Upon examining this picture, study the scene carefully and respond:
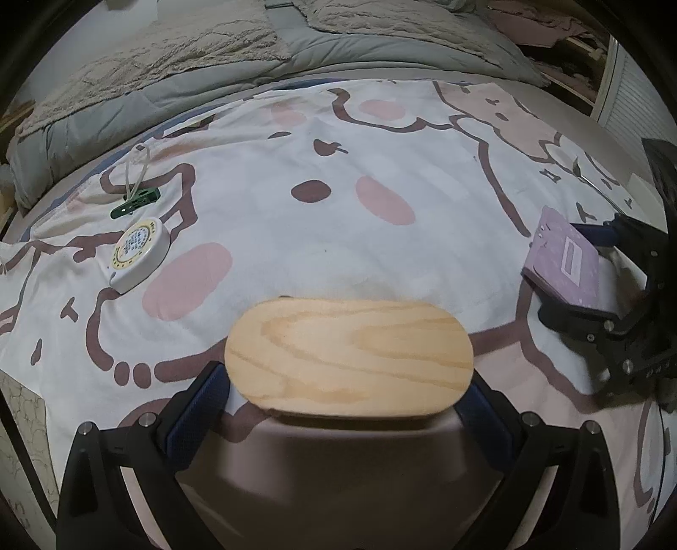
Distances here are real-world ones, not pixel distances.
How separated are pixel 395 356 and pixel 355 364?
0.01m

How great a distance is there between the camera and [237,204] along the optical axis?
0.519 ft

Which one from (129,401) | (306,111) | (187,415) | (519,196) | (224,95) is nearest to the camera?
(187,415)

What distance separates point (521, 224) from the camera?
14.5 cm

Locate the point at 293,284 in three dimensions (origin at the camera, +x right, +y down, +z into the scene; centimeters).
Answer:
(-2.0, -0.2, 12.1)

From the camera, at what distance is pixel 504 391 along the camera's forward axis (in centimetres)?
8.9

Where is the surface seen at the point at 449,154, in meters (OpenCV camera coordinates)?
(0.100, -0.120, 0.191)

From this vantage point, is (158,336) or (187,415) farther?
(158,336)

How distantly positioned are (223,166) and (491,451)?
0.786ft

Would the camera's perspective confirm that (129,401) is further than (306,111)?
No

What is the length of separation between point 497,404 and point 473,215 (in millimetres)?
121

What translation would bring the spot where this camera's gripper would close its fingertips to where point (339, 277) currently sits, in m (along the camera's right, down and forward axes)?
(0.002, -0.041, -0.008)

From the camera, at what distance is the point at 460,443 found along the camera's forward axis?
0.08m

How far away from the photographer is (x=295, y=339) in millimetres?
89

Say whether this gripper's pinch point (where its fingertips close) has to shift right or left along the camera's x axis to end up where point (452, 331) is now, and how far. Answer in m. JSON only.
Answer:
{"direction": "right", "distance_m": 0.043}

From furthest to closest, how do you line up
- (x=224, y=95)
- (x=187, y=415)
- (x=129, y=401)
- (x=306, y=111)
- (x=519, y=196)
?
(x=224, y=95) > (x=306, y=111) > (x=519, y=196) > (x=129, y=401) > (x=187, y=415)

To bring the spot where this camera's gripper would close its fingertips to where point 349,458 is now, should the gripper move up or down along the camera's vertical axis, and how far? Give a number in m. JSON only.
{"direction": "down", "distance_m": 0.026}

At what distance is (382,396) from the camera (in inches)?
3.07

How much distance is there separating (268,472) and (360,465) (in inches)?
1.36

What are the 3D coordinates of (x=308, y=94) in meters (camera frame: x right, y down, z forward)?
(-0.030, -0.212, 0.224)

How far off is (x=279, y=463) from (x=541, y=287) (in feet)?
0.53

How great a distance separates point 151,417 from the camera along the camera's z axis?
0.06 metres

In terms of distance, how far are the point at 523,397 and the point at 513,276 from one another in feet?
0.22

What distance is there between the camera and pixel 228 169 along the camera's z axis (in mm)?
177

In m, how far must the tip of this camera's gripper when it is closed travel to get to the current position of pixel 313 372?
0.05

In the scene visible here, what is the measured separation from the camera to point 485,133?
22.9 cm
